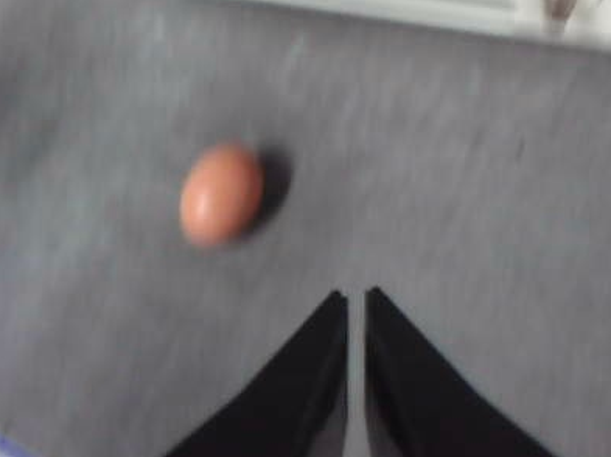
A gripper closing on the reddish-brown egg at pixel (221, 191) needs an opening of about 43 millimeters.
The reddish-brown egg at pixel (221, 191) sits 385 millimeters from the camera.
